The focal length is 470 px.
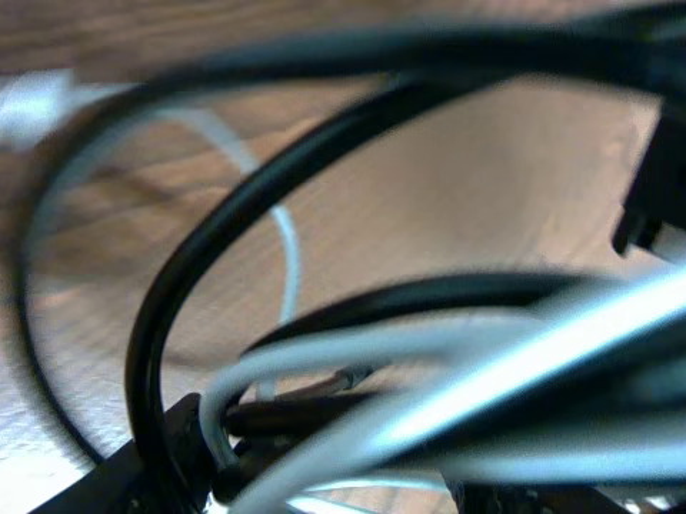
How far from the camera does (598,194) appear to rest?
1.868 feet

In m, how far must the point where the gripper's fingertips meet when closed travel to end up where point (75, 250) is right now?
0.129

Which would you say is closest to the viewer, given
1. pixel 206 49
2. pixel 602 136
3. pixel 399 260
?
pixel 206 49

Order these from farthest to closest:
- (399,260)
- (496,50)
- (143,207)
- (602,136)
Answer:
(602,136), (399,260), (143,207), (496,50)

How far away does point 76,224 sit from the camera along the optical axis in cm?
17.2

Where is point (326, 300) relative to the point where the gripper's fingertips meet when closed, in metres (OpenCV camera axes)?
(-0.007, -0.010, 0.160)

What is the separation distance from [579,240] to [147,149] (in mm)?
476

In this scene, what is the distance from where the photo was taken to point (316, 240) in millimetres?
253

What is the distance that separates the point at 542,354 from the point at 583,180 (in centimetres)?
54.7

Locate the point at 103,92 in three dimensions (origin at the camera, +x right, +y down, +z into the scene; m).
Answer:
(-0.095, -0.065, 0.181)

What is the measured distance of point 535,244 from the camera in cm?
44.1

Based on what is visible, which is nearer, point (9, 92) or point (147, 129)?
point (9, 92)

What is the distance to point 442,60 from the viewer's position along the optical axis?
5.9 cm

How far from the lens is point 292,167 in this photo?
0.233ft

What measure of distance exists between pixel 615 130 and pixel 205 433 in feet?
2.319

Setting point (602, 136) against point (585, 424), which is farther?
point (602, 136)

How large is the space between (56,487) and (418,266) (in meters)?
0.228

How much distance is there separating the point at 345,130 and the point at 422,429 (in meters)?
0.045

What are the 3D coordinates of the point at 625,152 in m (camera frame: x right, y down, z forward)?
(0.400, -0.149, 0.661)

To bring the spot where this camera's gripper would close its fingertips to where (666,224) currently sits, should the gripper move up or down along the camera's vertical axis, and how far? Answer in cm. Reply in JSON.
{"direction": "up", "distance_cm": 4.2}

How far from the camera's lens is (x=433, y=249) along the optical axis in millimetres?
328

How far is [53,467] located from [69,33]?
16.1 centimetres

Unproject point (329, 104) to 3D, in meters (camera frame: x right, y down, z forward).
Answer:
(-0.008, -0.087, 0.266)

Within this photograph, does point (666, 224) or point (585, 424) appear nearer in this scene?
point (585, 424)

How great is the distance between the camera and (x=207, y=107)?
21.3 centimetres

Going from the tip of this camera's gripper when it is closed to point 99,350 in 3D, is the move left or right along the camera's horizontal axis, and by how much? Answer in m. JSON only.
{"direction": "left", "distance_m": 0.090}

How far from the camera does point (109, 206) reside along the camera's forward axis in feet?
0.591
